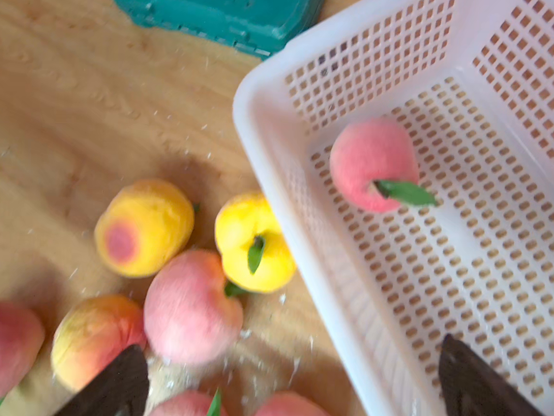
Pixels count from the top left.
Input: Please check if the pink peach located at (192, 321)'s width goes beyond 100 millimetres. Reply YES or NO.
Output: NO
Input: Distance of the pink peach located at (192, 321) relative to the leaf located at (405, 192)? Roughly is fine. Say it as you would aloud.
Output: one hundred eighty-two millimetres
